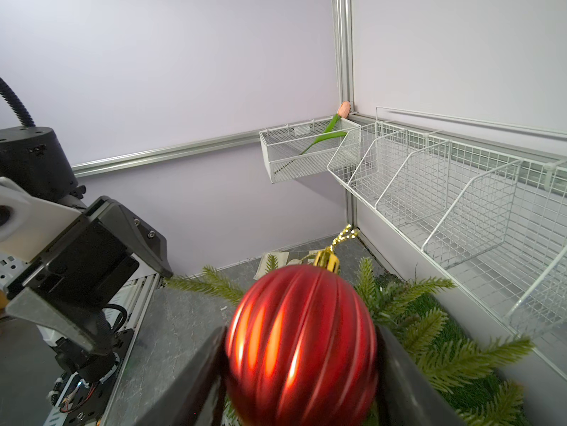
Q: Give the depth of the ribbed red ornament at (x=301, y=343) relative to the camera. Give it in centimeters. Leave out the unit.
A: 6.8
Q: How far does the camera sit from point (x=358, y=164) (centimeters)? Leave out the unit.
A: 66.6
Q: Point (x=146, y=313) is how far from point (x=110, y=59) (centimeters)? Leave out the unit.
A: 63.8
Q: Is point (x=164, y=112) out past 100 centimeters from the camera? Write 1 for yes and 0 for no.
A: 0
